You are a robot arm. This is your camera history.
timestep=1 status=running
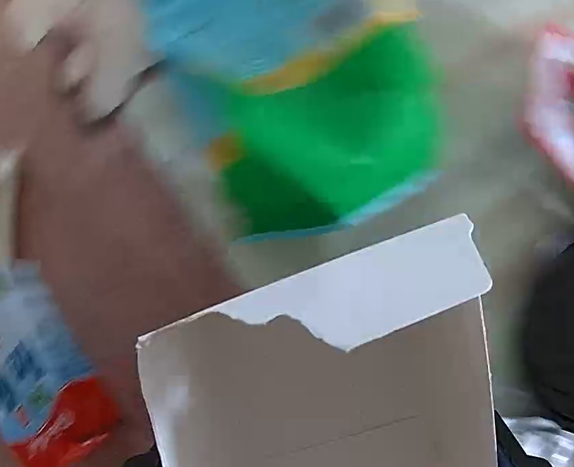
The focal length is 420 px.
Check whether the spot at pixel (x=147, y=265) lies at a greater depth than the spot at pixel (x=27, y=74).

nope

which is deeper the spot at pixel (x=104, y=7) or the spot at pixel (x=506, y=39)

the spot at pixel (x=104, y=7)

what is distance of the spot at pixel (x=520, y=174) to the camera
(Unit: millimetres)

roughly 166 mm

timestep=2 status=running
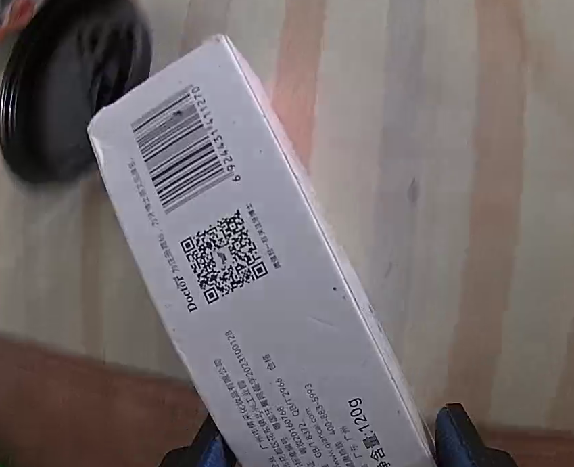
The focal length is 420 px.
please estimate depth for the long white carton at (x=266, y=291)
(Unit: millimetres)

roughly 102 mm

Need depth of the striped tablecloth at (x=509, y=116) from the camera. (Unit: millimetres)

roughly 144 mm

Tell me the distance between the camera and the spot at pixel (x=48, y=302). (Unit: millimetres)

roughly 202 mm

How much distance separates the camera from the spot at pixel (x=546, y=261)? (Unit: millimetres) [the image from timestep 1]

roughly 159 mm

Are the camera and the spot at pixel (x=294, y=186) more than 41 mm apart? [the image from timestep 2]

yep

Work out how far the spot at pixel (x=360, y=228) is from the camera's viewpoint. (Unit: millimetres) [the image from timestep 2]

roughly 161 mm

